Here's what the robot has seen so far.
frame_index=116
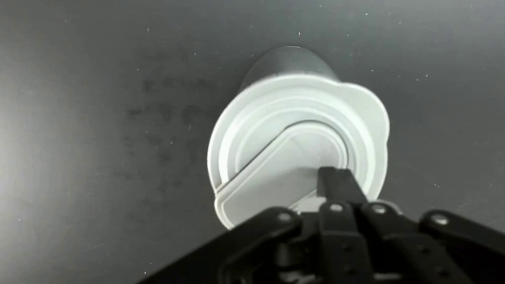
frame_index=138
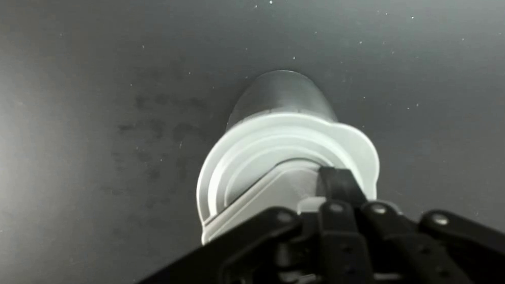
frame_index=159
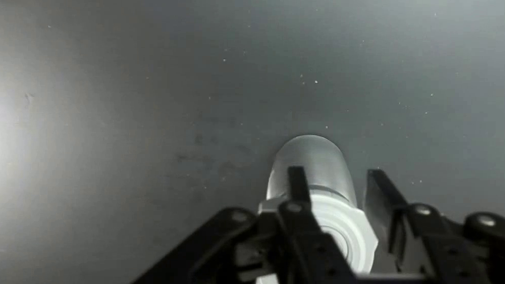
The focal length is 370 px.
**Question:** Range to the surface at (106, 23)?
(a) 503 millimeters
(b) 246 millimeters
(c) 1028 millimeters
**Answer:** (a)

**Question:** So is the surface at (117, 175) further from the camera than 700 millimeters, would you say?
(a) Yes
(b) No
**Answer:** (b)

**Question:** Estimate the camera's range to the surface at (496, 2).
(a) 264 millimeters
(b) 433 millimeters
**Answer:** (b)

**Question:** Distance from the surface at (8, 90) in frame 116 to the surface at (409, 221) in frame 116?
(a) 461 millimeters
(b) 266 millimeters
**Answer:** (a)

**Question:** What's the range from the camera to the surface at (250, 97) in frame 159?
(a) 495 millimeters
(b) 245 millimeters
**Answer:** (a)

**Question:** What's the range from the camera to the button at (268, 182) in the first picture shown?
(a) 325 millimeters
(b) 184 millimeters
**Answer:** (b)

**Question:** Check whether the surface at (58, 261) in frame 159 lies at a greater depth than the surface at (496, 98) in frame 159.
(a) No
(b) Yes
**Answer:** (b)

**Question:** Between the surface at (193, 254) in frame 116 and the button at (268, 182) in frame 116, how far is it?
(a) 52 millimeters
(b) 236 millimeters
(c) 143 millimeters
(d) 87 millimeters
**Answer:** (d)

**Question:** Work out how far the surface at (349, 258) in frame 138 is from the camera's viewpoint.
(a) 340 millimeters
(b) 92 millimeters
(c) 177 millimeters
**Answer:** (b)

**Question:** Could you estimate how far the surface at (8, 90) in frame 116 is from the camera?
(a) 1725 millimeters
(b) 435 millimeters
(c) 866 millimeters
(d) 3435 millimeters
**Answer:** (b)

